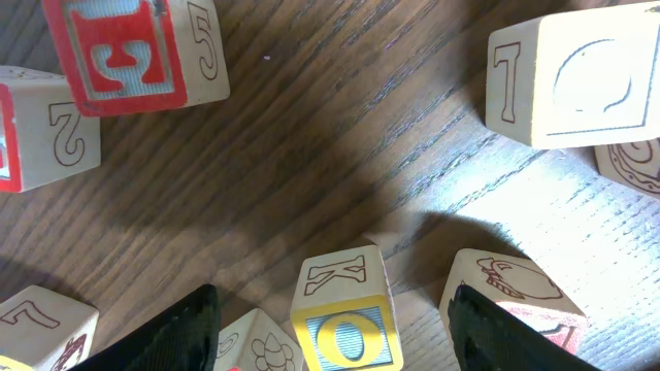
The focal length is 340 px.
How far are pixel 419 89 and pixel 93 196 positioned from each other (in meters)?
0.123

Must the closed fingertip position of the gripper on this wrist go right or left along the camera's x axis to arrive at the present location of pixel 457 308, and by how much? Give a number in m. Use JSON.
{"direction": "right", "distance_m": 0.033}

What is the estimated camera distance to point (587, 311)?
12.7 cm

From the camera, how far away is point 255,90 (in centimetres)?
10.8

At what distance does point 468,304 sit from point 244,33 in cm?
9.9

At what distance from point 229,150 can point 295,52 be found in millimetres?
40

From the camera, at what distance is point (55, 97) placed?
0.095 m

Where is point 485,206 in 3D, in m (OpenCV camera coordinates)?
(0.053, 0.007, 0.116)

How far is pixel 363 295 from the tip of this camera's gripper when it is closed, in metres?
0.011

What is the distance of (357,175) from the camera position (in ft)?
0.379

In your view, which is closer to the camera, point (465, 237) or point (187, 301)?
point (187, 301)

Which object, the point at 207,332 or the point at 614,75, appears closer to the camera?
the point at 614,75

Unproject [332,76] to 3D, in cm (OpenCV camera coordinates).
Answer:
(0.0, -3.5, 10.6)

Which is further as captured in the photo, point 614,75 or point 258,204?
point 258,204

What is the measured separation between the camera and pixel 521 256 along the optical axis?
0.399 ft

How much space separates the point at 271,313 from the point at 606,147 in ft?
0.427

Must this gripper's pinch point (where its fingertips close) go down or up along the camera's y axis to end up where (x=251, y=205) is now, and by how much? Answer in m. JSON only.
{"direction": "up", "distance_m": 0.027}

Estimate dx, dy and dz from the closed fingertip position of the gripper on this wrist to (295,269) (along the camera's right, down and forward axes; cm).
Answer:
(-1.3, -0.2, 3.3)

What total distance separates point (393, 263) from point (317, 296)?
4.1 cm

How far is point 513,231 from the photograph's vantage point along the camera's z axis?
0.390 ft

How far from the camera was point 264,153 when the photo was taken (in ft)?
0.377

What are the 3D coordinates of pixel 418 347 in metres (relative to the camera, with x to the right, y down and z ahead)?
(0.035, 0.066, 0.137)

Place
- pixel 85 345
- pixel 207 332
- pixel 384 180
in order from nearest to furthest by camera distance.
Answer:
1. pixel 207 332
2. pixel 384 180
3. pixel 85 345

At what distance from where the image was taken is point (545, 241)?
0.391 feet

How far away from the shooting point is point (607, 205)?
0.114 meters

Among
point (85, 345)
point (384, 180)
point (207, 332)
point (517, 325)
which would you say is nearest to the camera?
point (517, 325)
